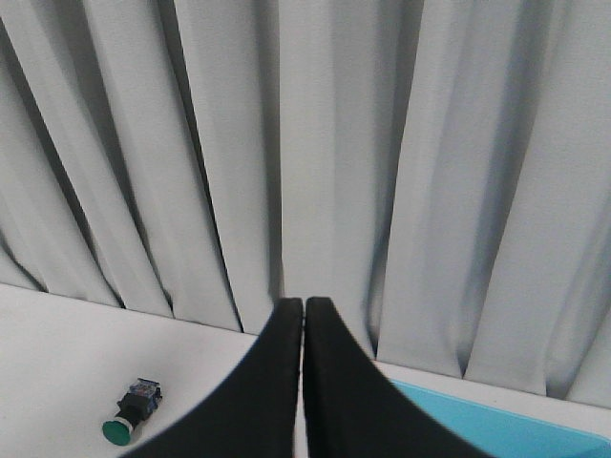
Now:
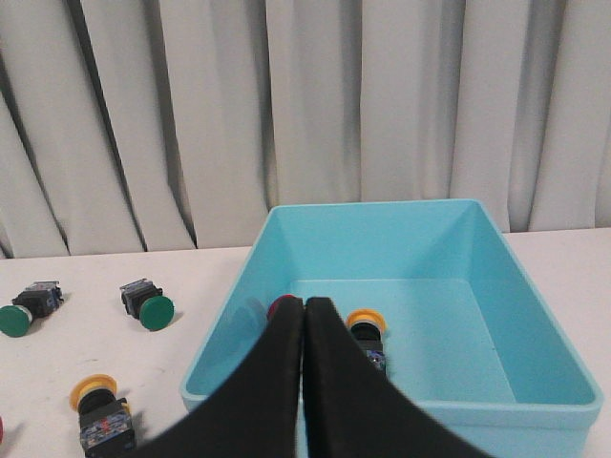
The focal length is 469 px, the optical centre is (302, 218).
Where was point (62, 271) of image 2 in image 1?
[165, 345]
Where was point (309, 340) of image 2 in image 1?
on the gripper
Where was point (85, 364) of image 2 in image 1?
out of view
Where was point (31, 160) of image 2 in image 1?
[143, 239]
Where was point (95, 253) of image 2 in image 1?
[196, 322]
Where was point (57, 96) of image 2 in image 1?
[170, 206]
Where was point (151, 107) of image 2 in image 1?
[260, 229]
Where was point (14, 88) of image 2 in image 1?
[131, 183]
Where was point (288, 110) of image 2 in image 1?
[406, 265]
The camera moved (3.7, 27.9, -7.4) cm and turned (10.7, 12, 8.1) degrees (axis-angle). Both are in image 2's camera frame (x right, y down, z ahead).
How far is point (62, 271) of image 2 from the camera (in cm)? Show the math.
Same point in image 1: (165, 345)
Lens distortion: small
Corrected for the turn = (165, 345) rotated by (-10.7, -12, -8.1) degrees = (63, 492)
Shift in y = 492 − 271 = 221 px
Pixels from centre = 492 − 218 = 274 px
Depth = (focal length × move down − pixels from centre × move ahead) ÷ shift = (469 × 27.9 − 274 × (-7.4)) ÷ 221 = (13085.1 − (-2027.6)) ÷ 221 = 15112.7 ÷ 221 = 68.4 cm
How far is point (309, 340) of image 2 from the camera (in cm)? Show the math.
Same point in image 1: it moves with the camera, so can't triangulate
Estimated depth ≈ 9.3 cm
